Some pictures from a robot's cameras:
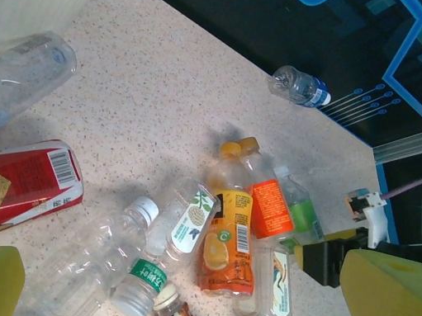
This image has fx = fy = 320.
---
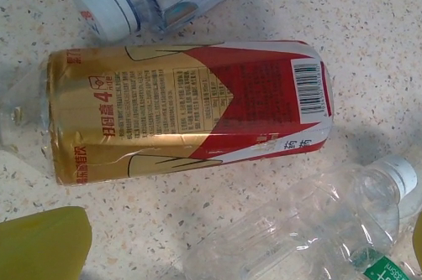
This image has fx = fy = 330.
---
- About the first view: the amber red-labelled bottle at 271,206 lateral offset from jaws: Right: 5.0 inches
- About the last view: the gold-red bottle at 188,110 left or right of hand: Left
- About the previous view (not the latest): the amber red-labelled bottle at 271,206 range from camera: 17.8 inches
